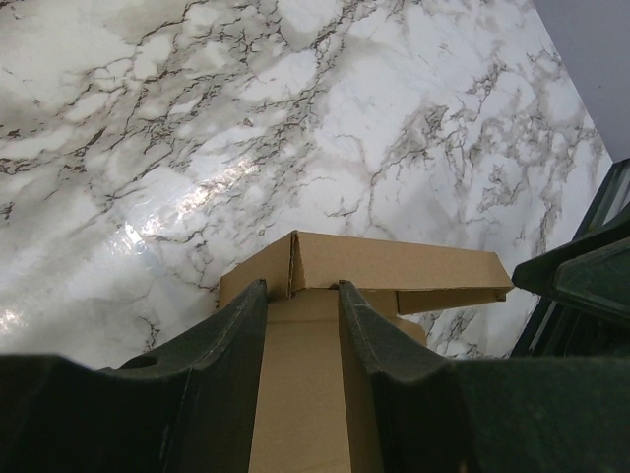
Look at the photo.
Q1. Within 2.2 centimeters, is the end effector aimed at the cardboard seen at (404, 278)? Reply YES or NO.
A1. NO

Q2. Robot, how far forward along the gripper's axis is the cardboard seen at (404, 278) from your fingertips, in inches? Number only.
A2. 0.5

